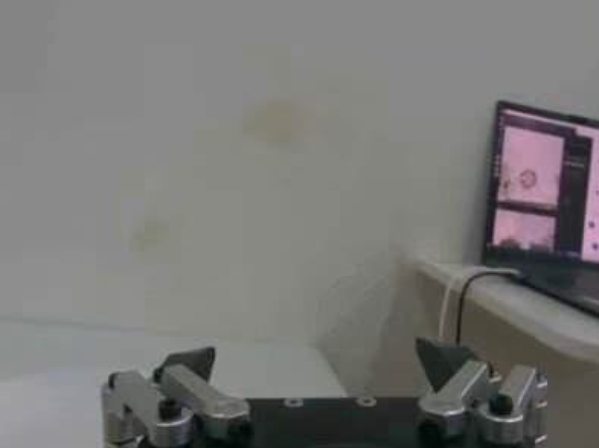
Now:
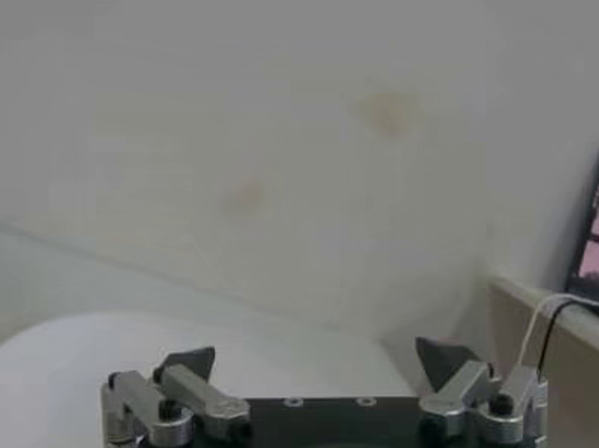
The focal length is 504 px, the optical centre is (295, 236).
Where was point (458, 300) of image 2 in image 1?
[385, 290]
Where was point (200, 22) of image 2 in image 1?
[72, 69]
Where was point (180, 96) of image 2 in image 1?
[67, 145]
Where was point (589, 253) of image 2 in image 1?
[499, 221]
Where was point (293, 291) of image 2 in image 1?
[220, 314]
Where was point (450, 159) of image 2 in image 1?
[349, 156]
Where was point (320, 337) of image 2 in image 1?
[252, 354]
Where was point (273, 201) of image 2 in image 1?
[182, 230]
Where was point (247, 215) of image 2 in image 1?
[159, 248]
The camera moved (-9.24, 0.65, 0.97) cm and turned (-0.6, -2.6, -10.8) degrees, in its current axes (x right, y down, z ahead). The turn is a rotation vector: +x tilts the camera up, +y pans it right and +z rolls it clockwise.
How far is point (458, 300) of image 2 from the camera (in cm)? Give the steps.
In image 1: (385, 290)
Lens distortion: small
Without the rotation = (385, 290) rotated by (0.6, 2.6, 10.8) degrees = (397, 303)
Disparity in x = 397 - 458 = -61 px
Pixels from centre = 397 - 295 = 102 px
Depth = (focal length × move right - pixels from centre × move ahead) / disparity = (504 × (-9.24) - 102 × 0.97) / (-61) = (-4656.96 - 98.94) / (-61) = -4755.9 / (-61) = 78.0 cm
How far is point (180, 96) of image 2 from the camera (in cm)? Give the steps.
In image 1: (67, 145)
Lens distortion: small
Without the rotation = (67, 145) rotated by (0.6, 2.6, 10.8) degrees = (114, 103)
Disparity in x = 114 - 180 = -66 px
Pixels from centre = 114 - 295 = -181 px
Depth = (focal length × move right - pixels from centre × move ahead) / disparity = (504 × (-9.24) - (-181) × 0.97) / (-66) = (-4656.96 - (-175.57)) / (-66) = -4481.39 / (-66) = 67.9 cm
